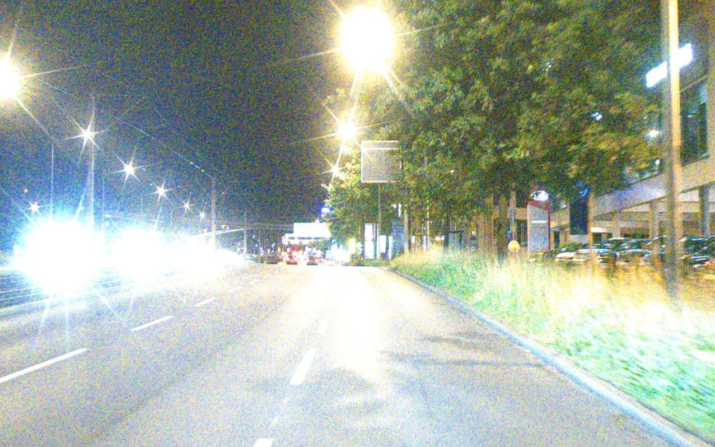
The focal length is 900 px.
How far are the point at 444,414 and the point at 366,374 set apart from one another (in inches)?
106

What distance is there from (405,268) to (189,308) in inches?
1030

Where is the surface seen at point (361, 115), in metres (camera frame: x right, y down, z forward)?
(0.14, -3.02, 26.48)

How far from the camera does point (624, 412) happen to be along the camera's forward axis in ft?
27.1

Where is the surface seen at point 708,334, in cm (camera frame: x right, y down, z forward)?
(310, 94, 787)

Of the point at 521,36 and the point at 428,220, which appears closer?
the point at 521,36

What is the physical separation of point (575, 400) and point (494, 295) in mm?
11710

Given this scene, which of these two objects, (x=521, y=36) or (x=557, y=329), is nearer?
(x=557, y=329)

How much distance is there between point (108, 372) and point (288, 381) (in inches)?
85.4

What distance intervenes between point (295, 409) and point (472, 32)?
1546cm

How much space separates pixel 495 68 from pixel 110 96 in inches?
796

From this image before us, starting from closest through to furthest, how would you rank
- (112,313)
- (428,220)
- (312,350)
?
1. (312,350)
2. (112,313)
3. (428,220)

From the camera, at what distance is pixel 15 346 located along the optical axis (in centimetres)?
1298

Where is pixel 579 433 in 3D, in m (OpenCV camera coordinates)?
(1.82, 1.64, 7.33)

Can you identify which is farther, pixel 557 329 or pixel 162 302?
pixel 162 302

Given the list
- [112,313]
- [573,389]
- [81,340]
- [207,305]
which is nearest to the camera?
[573,389]

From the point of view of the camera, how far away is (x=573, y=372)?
10.7m

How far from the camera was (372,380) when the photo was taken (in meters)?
10.2

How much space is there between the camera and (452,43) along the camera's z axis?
968 inches

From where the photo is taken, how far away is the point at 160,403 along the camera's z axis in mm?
8618

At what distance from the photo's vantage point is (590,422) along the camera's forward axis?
25.5 feet

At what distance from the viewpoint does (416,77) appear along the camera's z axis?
80.0ft

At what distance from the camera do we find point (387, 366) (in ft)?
36.9
